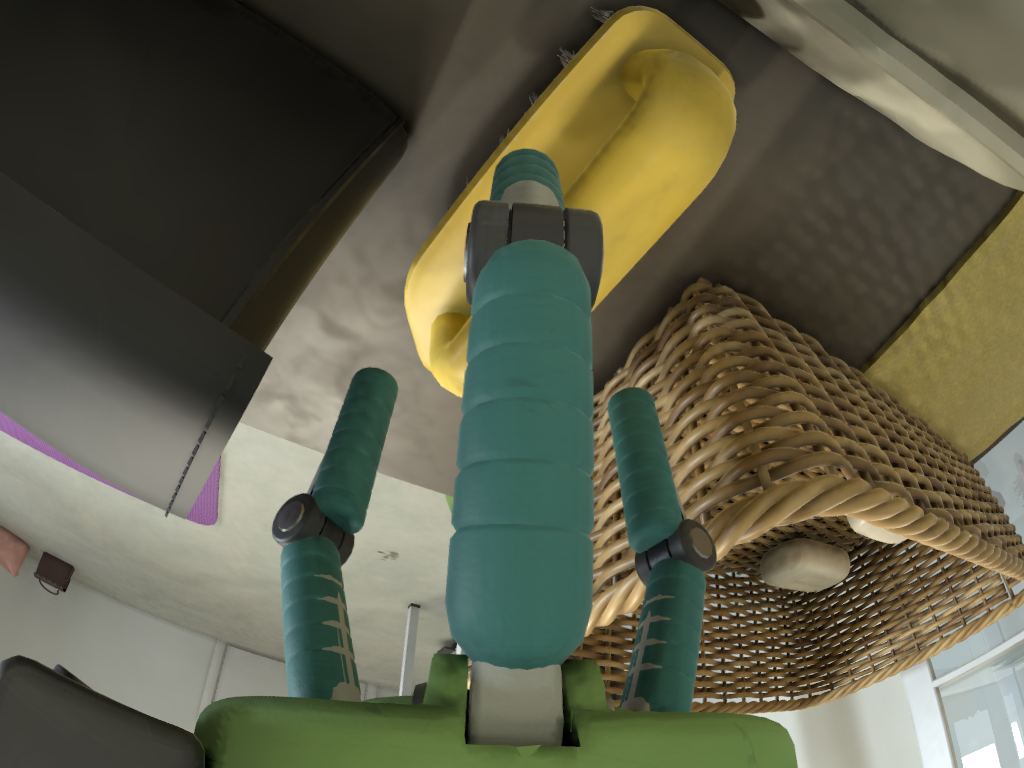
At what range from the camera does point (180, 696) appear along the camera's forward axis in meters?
1.947

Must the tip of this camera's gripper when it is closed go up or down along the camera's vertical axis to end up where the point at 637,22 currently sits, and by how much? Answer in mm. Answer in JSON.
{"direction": "up", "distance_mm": 97}

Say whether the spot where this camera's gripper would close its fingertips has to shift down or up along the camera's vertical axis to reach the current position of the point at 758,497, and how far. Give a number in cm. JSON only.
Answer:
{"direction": "down", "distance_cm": 3.8}

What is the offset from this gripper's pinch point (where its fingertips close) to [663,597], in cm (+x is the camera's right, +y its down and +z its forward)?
(3.3, 5.3, -2.8)

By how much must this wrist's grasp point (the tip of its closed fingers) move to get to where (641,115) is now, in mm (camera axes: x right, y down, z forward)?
(30, -54, -22)

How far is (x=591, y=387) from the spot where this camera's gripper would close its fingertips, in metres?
0.077

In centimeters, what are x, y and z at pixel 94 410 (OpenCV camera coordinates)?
(-7.4, 0.5, 7.3)

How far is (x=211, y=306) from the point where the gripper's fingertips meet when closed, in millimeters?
71

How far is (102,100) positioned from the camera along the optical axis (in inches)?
3.23

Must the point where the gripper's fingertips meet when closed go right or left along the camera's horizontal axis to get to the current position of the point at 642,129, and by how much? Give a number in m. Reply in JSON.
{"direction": "right", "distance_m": 0.030}

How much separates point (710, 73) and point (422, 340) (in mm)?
143

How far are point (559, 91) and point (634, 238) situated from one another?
0.057 meters

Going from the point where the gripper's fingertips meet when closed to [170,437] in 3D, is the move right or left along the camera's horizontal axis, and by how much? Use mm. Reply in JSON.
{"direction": "left", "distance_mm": 58}

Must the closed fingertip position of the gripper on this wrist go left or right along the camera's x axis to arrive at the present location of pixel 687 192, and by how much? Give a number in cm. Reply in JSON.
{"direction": "right", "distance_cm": 4.3}

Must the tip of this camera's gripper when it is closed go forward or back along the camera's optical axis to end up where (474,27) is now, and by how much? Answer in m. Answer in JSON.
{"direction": "forward", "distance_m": 0.026}

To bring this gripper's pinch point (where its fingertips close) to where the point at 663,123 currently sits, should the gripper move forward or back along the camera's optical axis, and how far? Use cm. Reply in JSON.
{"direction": "back", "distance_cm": 2.4}

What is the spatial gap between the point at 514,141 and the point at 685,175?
0.064 meters

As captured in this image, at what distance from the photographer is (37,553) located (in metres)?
1.832

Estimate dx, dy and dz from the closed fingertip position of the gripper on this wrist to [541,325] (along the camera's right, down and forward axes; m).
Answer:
(0.004, 0.002, -0.078)

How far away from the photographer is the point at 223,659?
220.0 cm
